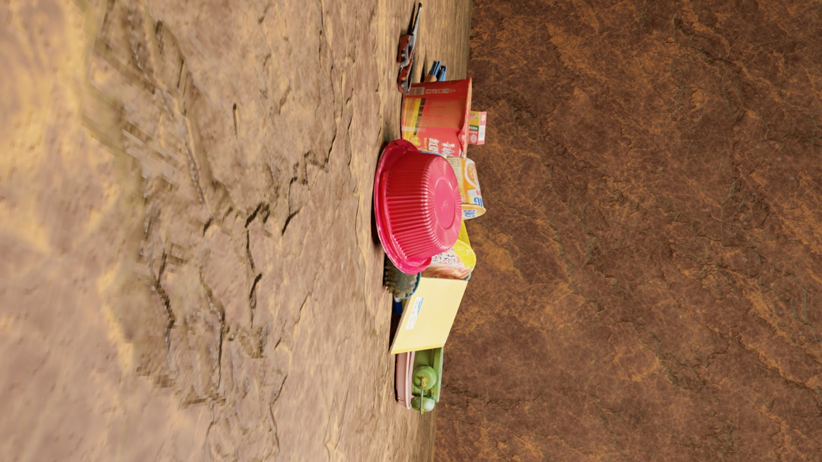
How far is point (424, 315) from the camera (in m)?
1.09
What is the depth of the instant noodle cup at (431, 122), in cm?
99.2
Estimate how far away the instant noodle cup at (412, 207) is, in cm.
83.1
